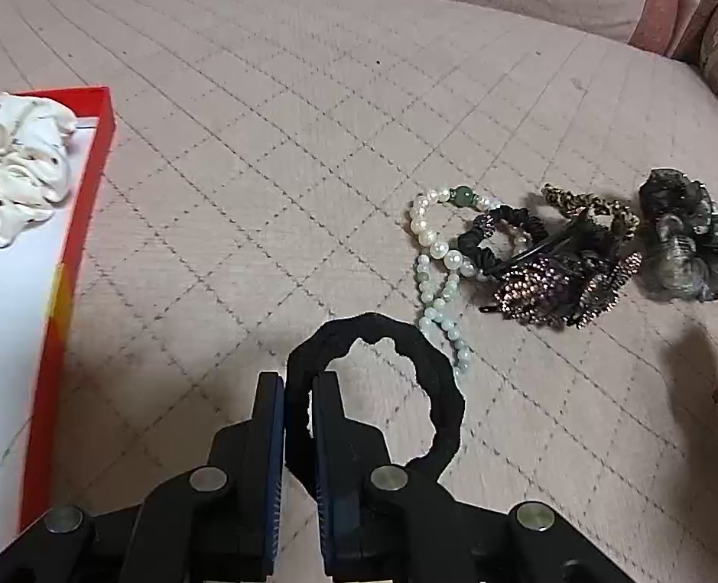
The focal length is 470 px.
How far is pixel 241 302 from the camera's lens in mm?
205

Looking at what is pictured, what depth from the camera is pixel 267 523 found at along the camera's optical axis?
7.3 centimetres

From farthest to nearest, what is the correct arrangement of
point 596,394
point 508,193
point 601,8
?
1. point 601,8
2. point 508,193
3. point 596,394

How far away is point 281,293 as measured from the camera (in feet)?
0.70

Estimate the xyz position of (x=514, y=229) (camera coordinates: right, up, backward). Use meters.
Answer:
(0.091, 0.035, -0.263)

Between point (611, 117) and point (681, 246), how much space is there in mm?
179

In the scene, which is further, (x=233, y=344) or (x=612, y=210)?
(x=612, y=210)

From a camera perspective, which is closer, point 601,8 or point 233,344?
point 233,344

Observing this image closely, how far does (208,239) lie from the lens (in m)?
0.22

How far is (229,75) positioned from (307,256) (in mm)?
161

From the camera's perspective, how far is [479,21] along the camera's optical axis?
422 mm

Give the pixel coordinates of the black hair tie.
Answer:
[380,389]

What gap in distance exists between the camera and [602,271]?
20.6 centimetres

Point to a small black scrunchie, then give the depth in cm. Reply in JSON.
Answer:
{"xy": [502, 236], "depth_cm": 26.0}

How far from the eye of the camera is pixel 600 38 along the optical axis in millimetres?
492

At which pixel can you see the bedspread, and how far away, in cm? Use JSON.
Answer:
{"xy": [303, 121], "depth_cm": 27.8}

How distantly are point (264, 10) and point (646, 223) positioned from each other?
35.0cm

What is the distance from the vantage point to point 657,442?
20.7 cm

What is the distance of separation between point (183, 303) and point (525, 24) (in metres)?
0.48

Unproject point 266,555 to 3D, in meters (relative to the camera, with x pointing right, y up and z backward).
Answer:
(-0.014, -0.044, -0.067)

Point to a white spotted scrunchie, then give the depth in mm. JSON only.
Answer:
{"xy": [5, 171], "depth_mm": 174}
